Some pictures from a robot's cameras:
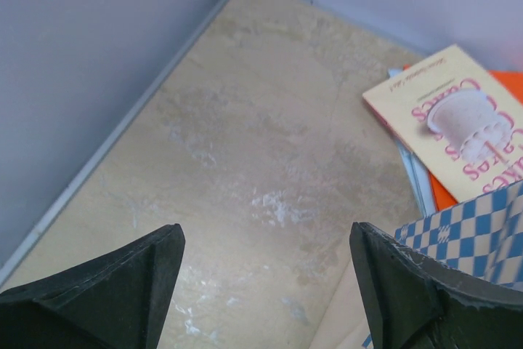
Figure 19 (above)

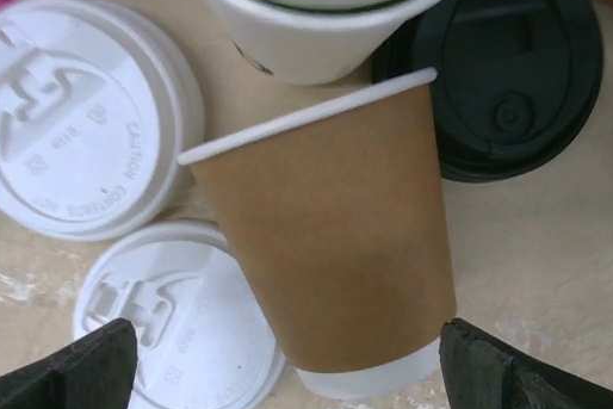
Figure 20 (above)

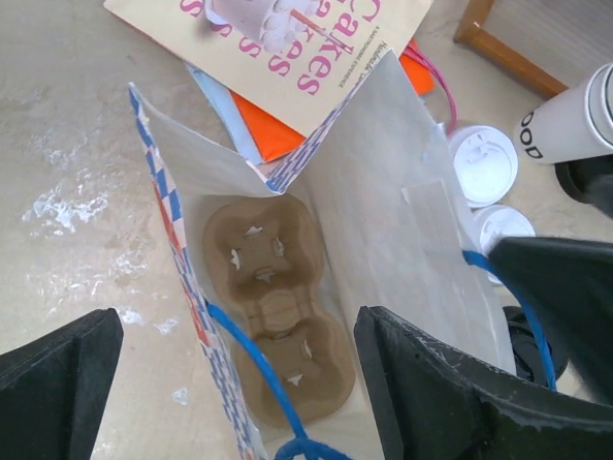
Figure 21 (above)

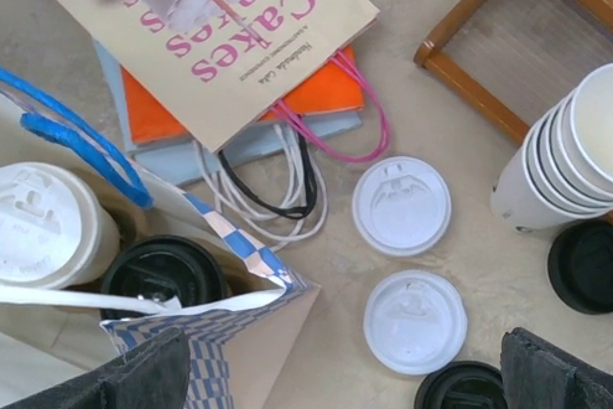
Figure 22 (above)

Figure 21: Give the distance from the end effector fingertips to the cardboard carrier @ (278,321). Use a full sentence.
Measured from the fingertips, the cardboard carrier @ (278,321) is 27.9 cm away.
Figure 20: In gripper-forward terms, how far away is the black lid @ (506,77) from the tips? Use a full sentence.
The fingertips would come level with the black lid @ (506,77) after a forward move of 9.6 cm.
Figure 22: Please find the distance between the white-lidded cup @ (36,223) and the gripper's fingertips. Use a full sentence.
The Euclidean distance from the gripper fingertips to the white-lidded cup @ (36,223) is 29.2 cm.
